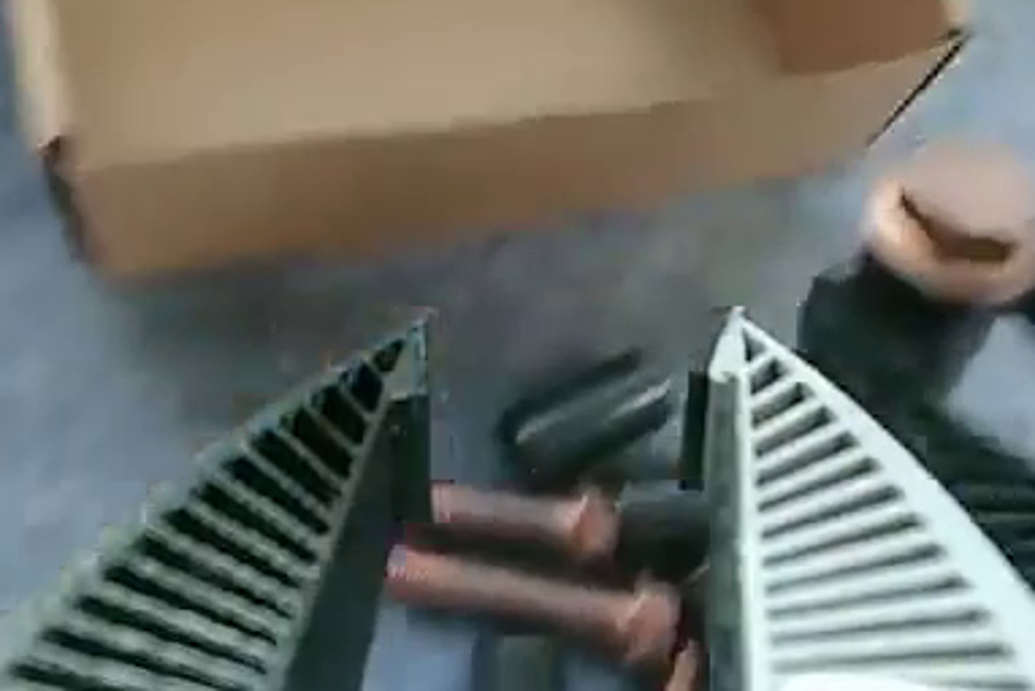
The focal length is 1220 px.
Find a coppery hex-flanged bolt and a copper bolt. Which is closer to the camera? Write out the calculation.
Coppery hex-flanged bolt: at (960, 223), depth ≈ 13.5 cm
Copper bolt: at (635, 624), depth ≈ 22.9 cm
Comparison: 13.5 < 22.9
Closer to the camera: coppery hex-flanged bolt
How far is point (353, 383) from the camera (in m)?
0.119
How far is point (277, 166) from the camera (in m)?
0.223
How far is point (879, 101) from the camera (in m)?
0.267
